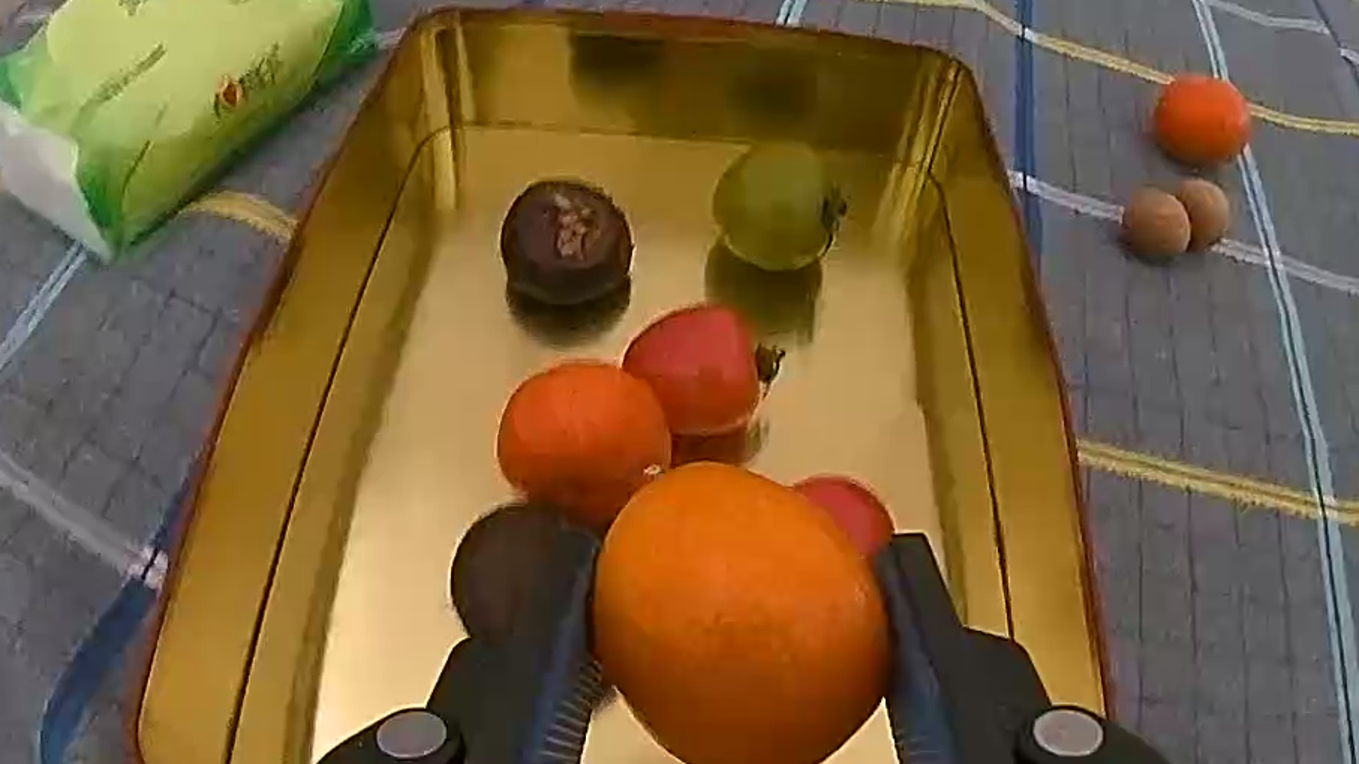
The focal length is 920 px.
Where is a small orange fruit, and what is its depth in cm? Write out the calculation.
Position in the image: (585, 432)
Endpoints: (525, 492), (640, 380)
Size in the image = √((640 − 525)² + (492 − 380)²) = 161 px
Actual size ≈ 3.5 cm
Distance = focal length × actual size / size in the image = 920 × 3.5 / 161 = 20.0 cm
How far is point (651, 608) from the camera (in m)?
0.095
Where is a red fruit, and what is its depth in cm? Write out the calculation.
Position in the image: (701, 357)
Endpoints: (655, 322), (751, 417)
Size in the image = √((751 − 655)² + (417 − 322)²) = 135 px
Actual size ≈ 3.2 cm
Distance = focal length × actual size / size in the image = 920 × 3.2 / 135 = 21.8 cm
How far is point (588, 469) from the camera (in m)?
0.192
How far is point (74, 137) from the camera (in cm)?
21.9
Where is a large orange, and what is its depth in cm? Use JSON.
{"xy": [734, 620], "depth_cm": 9.3}
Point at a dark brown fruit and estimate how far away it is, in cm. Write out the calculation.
Position in the image: (561, 243)
Endpoints: (501, 243), (631, 243)
Size in the image = 631 − 501 = 130 px
Actual size ≈ 3.6 cm
Distance = focal length × actual size / size in the image = 920 × 3.6 / 130 = 25.5 cm
